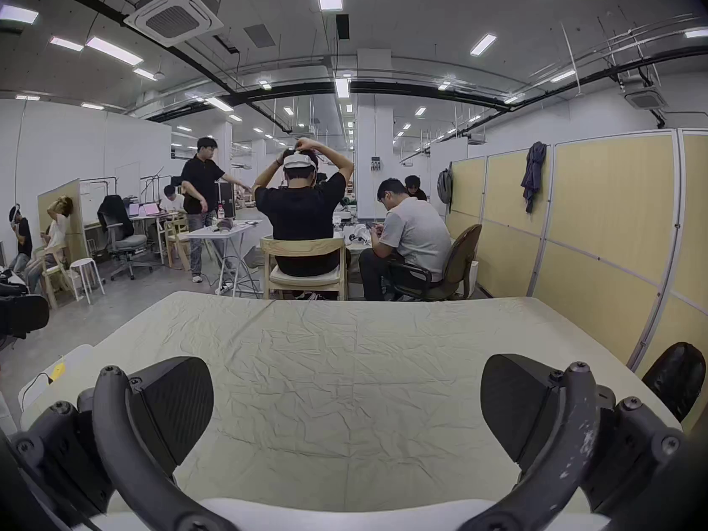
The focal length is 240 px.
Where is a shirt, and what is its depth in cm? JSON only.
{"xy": [416, 230], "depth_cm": 140.1}
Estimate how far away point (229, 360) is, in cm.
64.5
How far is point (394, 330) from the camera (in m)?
0.849
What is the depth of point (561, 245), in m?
1.132
